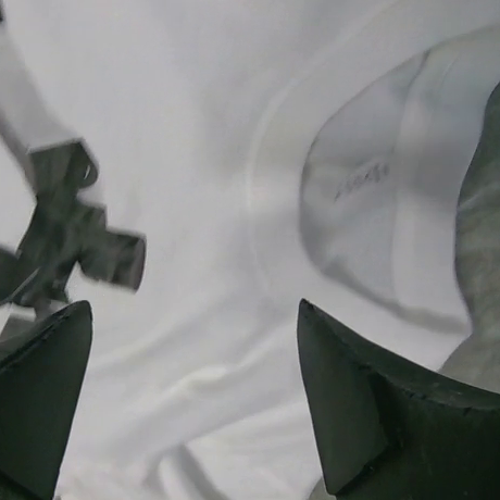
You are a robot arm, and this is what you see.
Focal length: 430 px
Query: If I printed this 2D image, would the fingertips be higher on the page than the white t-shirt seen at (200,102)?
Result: No
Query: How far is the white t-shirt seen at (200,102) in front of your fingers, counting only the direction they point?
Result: Approximately 0.109m
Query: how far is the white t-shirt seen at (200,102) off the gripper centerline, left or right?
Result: Right 0.001m
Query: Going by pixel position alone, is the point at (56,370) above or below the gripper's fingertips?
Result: Below
